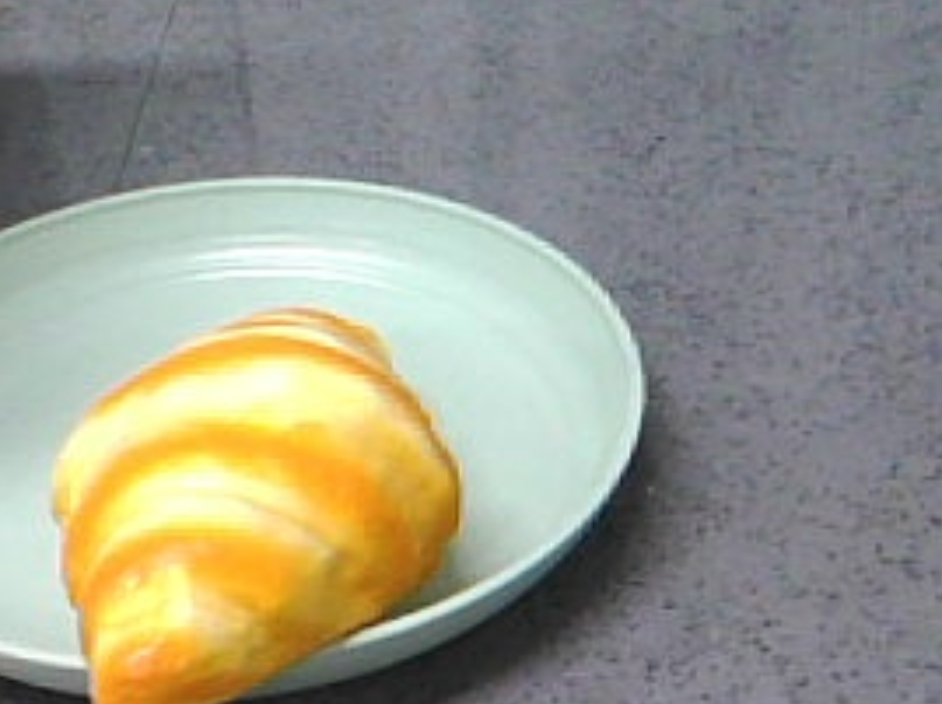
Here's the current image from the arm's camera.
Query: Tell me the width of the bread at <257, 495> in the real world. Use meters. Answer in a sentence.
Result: Width-wise, the bread at <257, 495> comes in at 0.077 metres.
